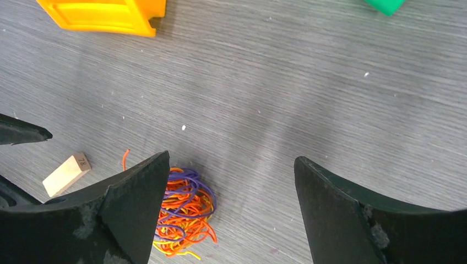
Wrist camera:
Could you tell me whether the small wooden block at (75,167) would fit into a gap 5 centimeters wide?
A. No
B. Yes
B.
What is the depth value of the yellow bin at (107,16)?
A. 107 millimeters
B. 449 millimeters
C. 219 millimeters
C.
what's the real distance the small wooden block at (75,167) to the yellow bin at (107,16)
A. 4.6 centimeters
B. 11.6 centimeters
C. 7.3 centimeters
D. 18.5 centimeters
D.
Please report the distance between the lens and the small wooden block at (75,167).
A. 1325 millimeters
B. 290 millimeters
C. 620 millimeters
B.
